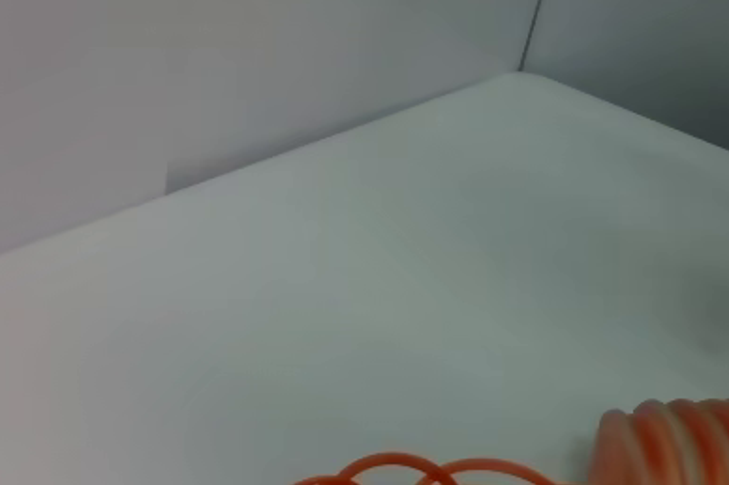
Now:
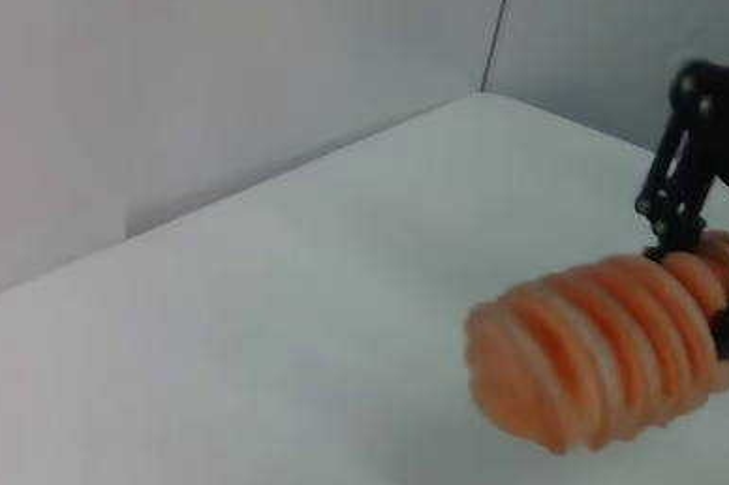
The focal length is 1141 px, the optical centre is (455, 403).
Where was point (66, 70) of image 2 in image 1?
[116, 20]
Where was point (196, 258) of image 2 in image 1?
[234, 215]
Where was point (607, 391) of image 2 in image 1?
moved
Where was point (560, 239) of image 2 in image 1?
[593, 215]
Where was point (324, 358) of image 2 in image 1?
[356, 314]
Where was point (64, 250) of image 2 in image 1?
[107, 201]
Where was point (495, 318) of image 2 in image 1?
moved
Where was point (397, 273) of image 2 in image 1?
[431, 239]
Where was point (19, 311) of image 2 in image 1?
[62, 255]
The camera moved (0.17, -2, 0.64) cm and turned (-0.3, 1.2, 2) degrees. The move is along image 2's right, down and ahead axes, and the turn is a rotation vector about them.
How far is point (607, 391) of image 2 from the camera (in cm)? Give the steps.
Match in image 1: it moved, so can't triangulate
Depth ~ 34.6 cm
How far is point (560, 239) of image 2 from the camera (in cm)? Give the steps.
Match in image 1: (593, 215)
Lens distortion: small
Corrected for the turn = (593, 215) rotated by (0.3, -1.2, -2) degrees = (562, 205)
Parallax in y = 205 - 239 = -34 px
Pixels from centre = 205 - 403 = -198 px
Depth = (focal length * move down - pixels from centre * move ahead) / parallax = (1141 * (-2) - (-198) * 0.64) / (-34) = (-2282 - (-126.72)) / (-34) = -2155.28 / (-34) = 63.4 cm
